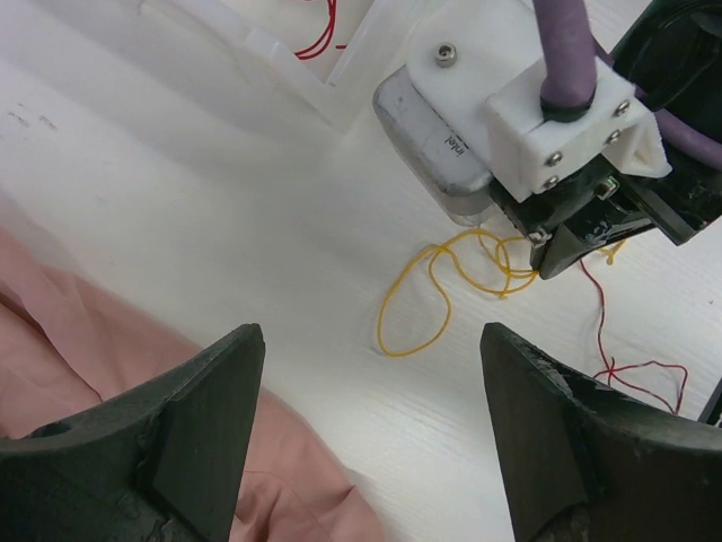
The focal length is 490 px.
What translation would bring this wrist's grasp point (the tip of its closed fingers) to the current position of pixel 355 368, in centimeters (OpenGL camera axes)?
(-0.6, -4.1, -15.1)

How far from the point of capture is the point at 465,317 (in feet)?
0.989

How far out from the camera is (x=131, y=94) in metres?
0.286

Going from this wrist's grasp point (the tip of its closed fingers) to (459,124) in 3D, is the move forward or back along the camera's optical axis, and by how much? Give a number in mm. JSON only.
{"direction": "back", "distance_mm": 43}

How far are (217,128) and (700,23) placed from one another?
23.9 centimetres

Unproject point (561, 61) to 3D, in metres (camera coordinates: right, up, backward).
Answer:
(0.035, 0.036, -0.083)

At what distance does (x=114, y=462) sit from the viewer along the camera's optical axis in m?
0.065

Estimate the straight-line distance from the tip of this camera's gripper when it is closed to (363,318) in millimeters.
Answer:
150

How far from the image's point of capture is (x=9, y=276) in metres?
0.250

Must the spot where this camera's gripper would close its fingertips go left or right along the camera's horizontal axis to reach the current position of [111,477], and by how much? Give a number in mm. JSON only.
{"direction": "left", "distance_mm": 36}

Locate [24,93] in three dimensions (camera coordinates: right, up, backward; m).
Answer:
(-0.193, 0.102, -0.284)

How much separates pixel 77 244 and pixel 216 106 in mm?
114

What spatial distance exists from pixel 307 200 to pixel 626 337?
8.70 inches

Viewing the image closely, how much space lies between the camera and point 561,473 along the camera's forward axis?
0.084 m

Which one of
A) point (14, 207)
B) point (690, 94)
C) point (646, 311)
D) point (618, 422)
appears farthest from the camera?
point (646, 311)

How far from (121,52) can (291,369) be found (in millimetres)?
210

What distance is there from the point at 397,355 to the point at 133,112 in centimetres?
21.2

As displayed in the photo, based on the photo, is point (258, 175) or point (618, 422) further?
point (258, 175)

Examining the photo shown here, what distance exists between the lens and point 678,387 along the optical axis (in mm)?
311

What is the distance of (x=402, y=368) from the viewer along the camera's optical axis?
30.1 centimetres

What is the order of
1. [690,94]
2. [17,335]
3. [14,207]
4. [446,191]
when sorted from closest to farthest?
[446,191] → [690,94] → [17,335] → [14,207]

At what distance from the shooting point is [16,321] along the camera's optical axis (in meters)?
0.266

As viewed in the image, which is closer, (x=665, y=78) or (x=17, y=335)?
(x=665, y=78)

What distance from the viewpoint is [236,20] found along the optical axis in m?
0.213

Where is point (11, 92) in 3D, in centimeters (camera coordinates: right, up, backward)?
(-20.0, 10.2, -28.4)

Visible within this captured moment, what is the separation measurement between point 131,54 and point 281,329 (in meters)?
0.182

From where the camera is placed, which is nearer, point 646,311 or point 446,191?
point 446,191
